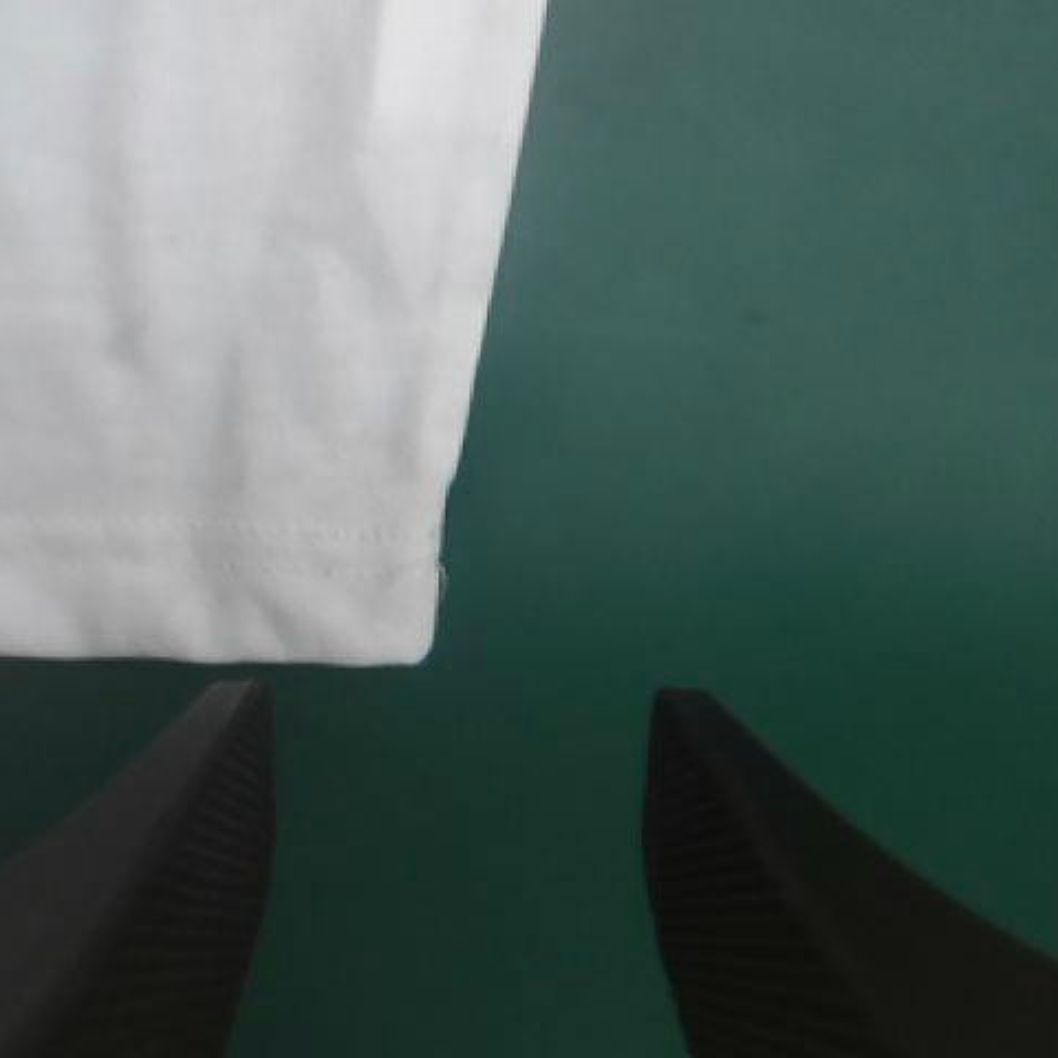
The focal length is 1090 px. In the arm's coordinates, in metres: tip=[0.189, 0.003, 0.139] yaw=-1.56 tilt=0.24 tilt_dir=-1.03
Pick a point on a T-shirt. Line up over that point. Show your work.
T-shirt: pixel (122, 276)
Spot straight below the gripper: (385, 594)
Offset right in the image ≈ -0.038 m
Offset up in the image ≈ 0.049 m
Image right, in the arm's axes = (cos(yaw), sin(yaw)) = (cos(-1.56), sin(-1.56)) = (0.011, -1.000)
Image up, in the arm's axes = (-sin(yaw), cos(yaw)) = (1.000, 0.011)
Move = offset right * image right + offset up * image up = -0.038 * (0.011, -1.000) + 0.049 * (1.000, 0.011) = (0.049, 0.039) m
New position = tip + move = (0.189, 0.003) + (0.049, 0.039) = (0.238, 0.042) m
Distance to move = sqrt(0.049^2 + 0.039^2) = 0.063 m
Lined up to begin with (within 0.02 m)? 0.063 >= 0.02, so no
